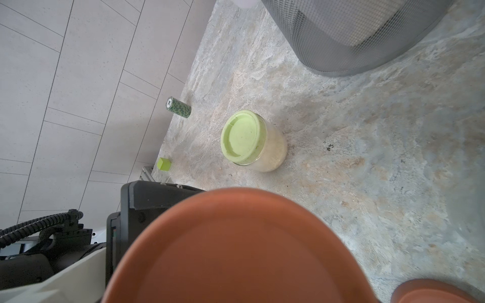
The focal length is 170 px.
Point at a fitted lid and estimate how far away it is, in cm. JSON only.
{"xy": [243, 136], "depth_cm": 27.2}
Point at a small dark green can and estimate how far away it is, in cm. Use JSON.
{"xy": [175, 106], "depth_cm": 52.2}
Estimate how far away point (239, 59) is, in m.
0.460
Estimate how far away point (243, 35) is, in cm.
46.4
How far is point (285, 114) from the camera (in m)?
0.347
